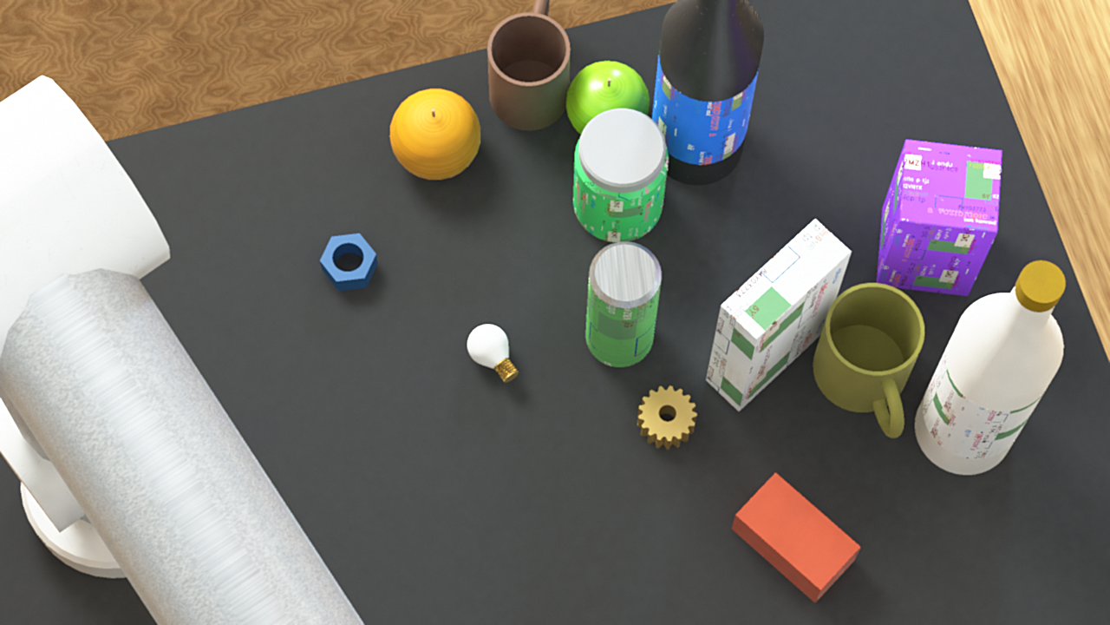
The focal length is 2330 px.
Going straight from the box at (776,314) to the surface at (950,476) covers 23 centimetres.
The segment joining the mug at (529,69) and the surface at (123,159) has a length of 34 centimetres.
The picture puts the box at (776,314) at a depth of 167 centimetres.
Taking depth into account, the surface at (404,134) and the can at (622,304) are 25 centimetres apart.
The distance from the camera to the surface at (1071,51) comes out to 283 centimetres.
In this image, the depth of the mug at (529,69) is roughly 191 centimetres.
Along the camera's viewing axis, the can at (622,304) is 170 centimetres out.
